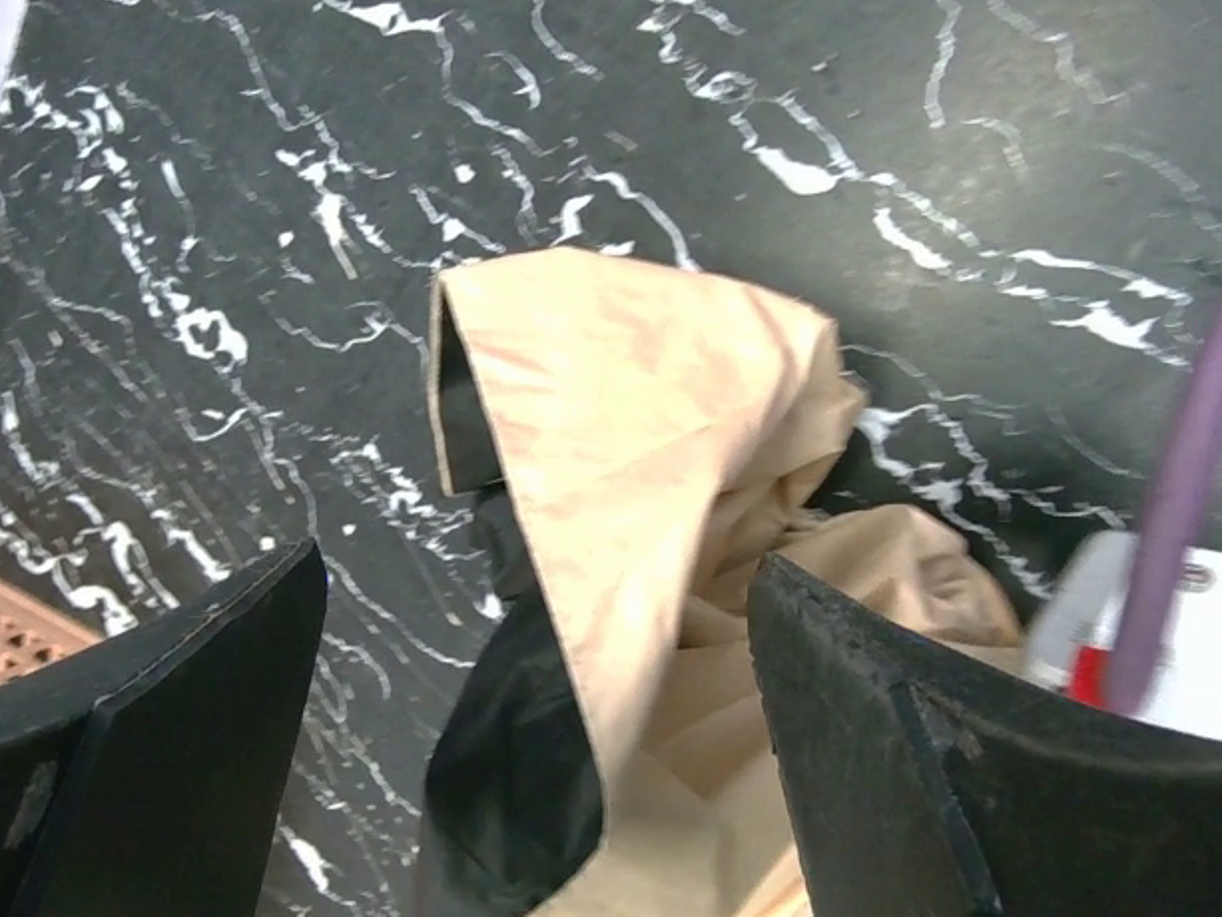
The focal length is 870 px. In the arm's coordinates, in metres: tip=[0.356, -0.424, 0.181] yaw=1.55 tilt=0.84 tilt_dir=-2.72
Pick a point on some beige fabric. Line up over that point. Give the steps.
Beige fabric: at (674, 403)
Going straight down, the gripper lands at: (740, 440)
Error right in the image: about 0.016 m, ignoring height (the point only appears left of the landing spot because of the viewpoint)
Error up in the image: about 0.023 m
Image right, in the arm's axes = (cos(yaw), sin(yaw)) = (cos(1.55), sin(1.55)) = (0.021, 1.000)
Image up, in the arm's axes = (-sin(yaw), cos(yaw)) = (-1.000, 0.021)
Move = error right * image right + error up * image up = 0.016 * (0.021, 1.000) + 0.023 * (-1.000, 0.021) = (-0.023, 0.016) m
New position = tip + move = (0.356, -0.424) + (-0.023, 0.016) = (0.333, -0.408) m
Length of the move = sqrt((-0.023)^2 + 0.016^2) = 0.028 m
Lined up to begin with (within 0.02 m)? 0.028 >= 0.02, so no
